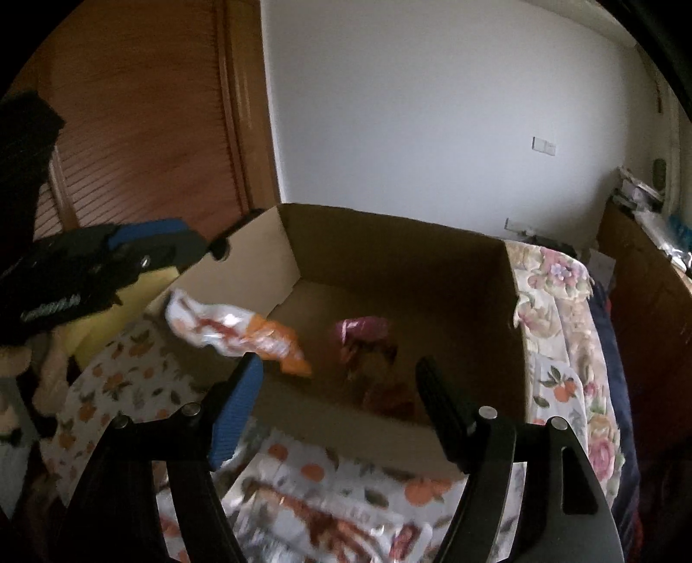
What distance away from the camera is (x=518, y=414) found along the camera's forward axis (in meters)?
0.119

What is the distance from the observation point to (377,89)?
4.508ft

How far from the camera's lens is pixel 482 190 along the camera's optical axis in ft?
4.982

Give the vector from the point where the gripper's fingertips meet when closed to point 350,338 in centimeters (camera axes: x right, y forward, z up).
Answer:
(1.1, 14.3, -1.6)

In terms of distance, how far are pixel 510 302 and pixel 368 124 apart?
175.8 centimetres

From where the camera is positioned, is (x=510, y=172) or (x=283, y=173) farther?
(x=283, y=173)

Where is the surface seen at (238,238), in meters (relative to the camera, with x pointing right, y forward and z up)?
(-0.120, 0.302, 0.059)

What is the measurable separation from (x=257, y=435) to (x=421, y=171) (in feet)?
5.909

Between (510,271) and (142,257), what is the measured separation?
28.9cm

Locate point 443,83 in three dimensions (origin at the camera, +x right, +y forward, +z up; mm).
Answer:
(647, 1189, 1256)

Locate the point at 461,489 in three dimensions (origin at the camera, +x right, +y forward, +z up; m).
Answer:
(0.112, 0.171, -0.182)

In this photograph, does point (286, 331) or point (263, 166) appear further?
point (263, 166)

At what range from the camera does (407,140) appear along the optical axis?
5.032ft

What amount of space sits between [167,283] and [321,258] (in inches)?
15.09

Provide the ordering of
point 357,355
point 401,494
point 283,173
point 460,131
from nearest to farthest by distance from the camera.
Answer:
point 401,494, point 357,355, point 460,131, point 283,173

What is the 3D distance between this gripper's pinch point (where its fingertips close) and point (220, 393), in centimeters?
6.3

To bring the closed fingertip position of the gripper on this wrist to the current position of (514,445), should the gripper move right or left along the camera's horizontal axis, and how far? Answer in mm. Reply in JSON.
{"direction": "right", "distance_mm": 49}

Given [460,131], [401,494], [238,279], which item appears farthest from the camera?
[460,131]

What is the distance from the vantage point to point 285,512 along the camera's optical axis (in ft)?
0.513

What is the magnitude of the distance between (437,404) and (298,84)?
2116 millimetres

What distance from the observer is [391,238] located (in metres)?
0.320

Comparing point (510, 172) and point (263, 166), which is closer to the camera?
point (510, 172)

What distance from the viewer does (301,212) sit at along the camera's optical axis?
0.353 metres

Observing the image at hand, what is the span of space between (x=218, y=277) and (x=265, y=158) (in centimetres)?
189.5

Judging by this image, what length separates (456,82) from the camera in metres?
1.149

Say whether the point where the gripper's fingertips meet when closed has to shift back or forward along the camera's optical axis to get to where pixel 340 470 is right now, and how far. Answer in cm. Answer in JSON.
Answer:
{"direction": "forward", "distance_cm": 7.1}

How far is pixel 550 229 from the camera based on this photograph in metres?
1.415
